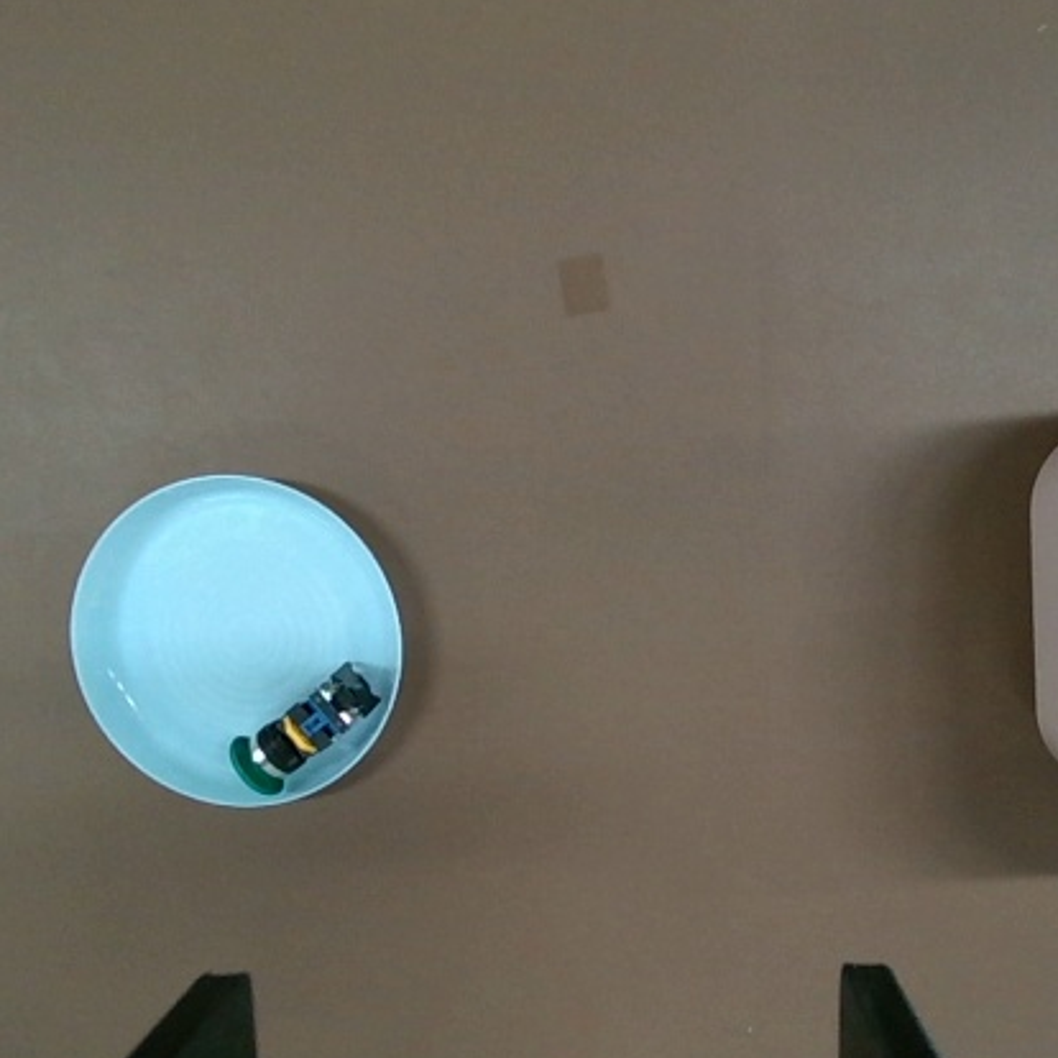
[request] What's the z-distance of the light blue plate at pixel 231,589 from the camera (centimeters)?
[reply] 55.1 cm.
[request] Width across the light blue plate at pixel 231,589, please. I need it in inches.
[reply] 7.2 in.
